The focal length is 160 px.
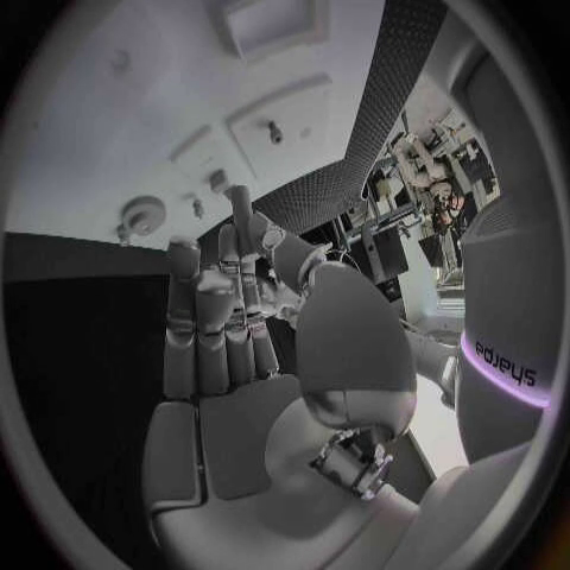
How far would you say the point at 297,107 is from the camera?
0.411 ft

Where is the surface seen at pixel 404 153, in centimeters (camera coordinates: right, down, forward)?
(176.1, -150.2, 158.7)

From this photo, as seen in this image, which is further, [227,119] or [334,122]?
[334,122]

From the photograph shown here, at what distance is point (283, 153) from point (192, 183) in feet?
0.406

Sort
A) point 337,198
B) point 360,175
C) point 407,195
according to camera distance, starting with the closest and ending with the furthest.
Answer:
point 360,175 < point 337,198 < point 407,195

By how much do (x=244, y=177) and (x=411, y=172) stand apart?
96.34 inches

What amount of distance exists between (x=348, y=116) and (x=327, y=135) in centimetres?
3.8

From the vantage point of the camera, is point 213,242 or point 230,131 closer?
point 230,131

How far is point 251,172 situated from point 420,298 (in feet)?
13.418

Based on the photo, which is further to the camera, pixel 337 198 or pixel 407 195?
pixel 407 195

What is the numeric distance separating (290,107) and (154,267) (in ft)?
1.255

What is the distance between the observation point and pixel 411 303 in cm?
290.6

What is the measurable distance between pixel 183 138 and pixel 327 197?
14.86 inches

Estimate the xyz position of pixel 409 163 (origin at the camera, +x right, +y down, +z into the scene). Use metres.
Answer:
(1.694, -1.291, 1.479)

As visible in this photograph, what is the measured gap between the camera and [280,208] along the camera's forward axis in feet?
1.183

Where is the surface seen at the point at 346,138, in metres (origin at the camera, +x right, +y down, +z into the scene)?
(0.102, -0.186, 0.200)

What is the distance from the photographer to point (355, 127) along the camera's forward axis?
0.185 meters

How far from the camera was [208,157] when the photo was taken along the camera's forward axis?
0.480 ft

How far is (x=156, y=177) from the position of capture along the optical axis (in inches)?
5.06

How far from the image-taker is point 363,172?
1.099ft

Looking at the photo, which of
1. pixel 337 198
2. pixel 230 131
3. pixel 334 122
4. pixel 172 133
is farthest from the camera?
pixel 337 198

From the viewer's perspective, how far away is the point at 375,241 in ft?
3.583

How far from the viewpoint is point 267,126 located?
0.449 feet
